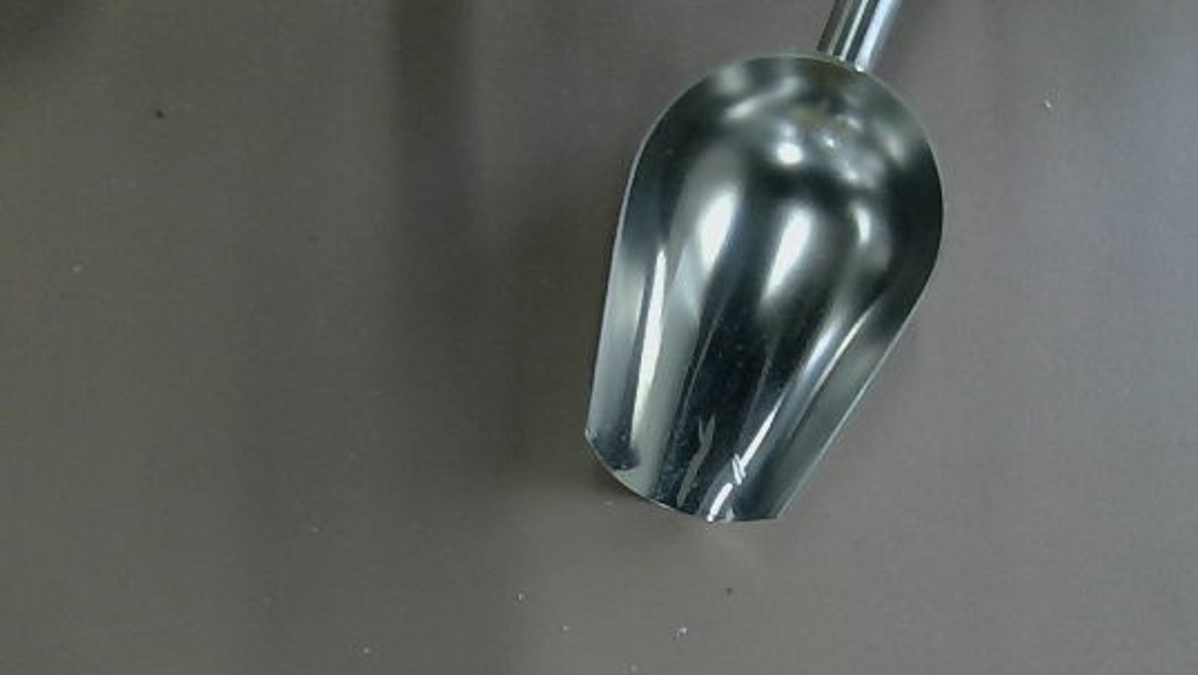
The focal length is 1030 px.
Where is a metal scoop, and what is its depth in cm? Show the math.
Location: (764, 306)
Opposite edges: (627, 186), (939, 251)
Size in the image = sqrt((939 - 627)^2 + (251 - 186)^2) = 319 px
Actual size: about 9.7 cm
Depth = focal length * actual size / size in the image = 1030 * 9.7 / 319 = 31.3 cm
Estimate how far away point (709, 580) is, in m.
0.350
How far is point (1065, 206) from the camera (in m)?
0.354
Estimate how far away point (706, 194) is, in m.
0.320
